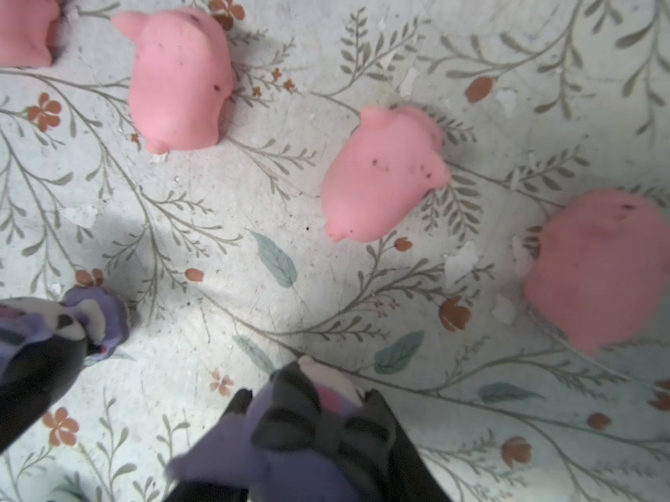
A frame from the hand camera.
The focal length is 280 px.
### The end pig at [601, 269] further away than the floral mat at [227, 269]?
no

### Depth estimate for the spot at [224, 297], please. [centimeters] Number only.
11.5

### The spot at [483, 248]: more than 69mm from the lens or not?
yes

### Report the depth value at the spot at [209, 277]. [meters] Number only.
0.115

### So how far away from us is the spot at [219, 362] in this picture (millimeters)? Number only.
118

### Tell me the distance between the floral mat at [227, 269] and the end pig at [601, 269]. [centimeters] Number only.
12.6

